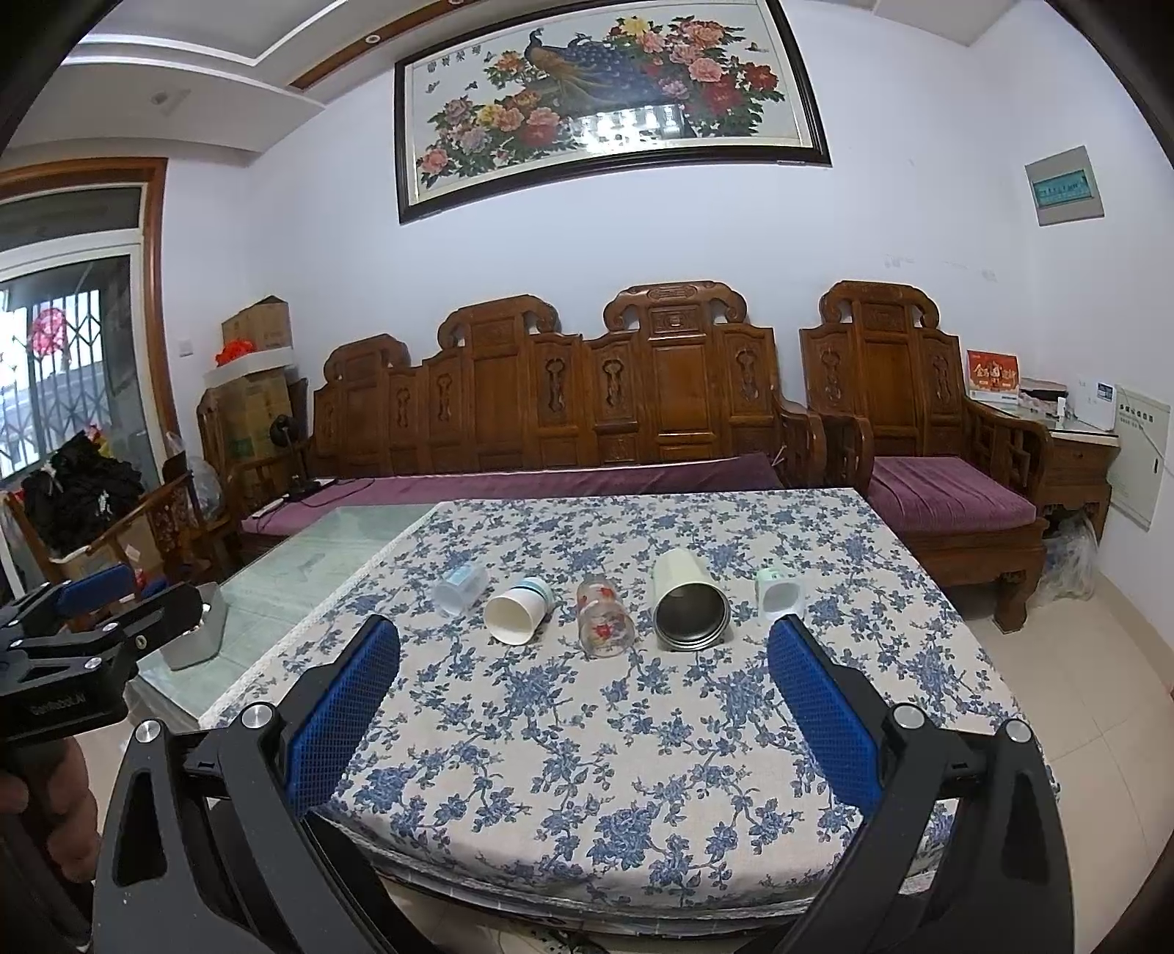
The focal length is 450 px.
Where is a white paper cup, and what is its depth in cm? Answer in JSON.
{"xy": [515, 610], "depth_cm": 54.1}
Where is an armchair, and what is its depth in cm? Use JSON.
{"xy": [952, 472], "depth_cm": 111.0}
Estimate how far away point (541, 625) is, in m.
0.585
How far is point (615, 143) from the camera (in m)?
1.361
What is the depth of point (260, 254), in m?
1.843
